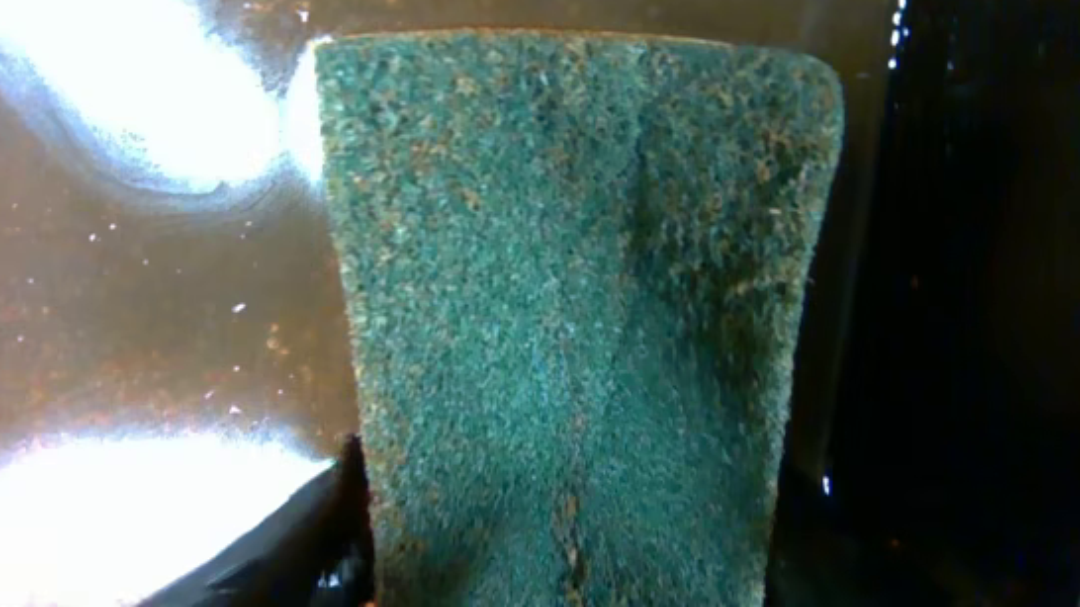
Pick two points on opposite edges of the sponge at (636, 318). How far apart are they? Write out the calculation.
Real span ≈ 4.6 cm
Edge pixels: (351, 318), (800, 318)
Span in pixels = 800 − 351 = 449 px
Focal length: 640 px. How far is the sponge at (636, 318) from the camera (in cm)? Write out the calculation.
Distance from the camera = focal length × real span ÷ span in pixels = 640 × 4.6 ÷ 449 = 6.6 cm
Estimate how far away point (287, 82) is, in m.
0.08
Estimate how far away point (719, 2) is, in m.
0.09
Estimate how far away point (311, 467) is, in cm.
9.7
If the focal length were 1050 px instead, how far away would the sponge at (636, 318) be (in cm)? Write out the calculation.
Distance from the camera = focal length × real span ÷ span in pixels = 1050 × 4.6 ÷ 449 = 10.8 cm
